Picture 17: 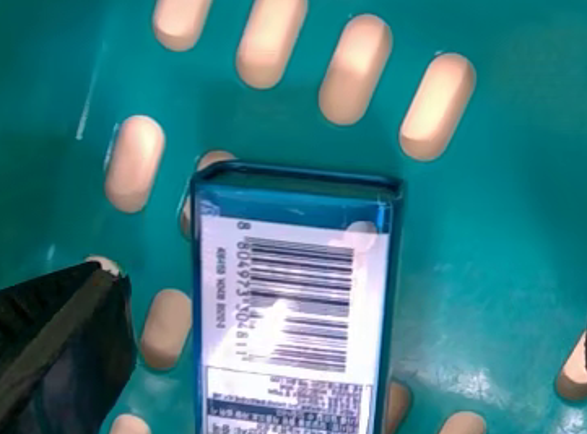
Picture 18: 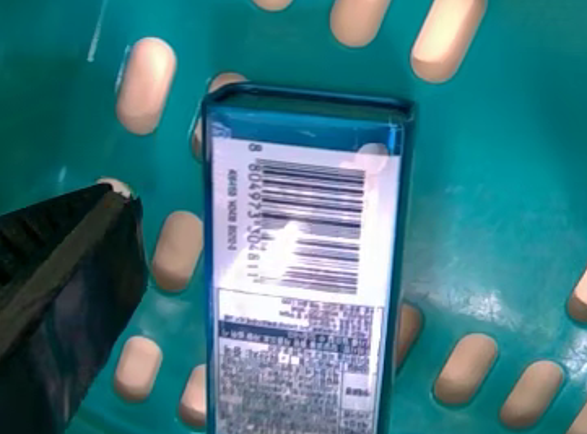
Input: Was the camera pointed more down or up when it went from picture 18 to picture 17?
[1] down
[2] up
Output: [2] up
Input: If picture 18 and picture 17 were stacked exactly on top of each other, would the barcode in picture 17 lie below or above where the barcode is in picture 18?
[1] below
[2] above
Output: [1] below
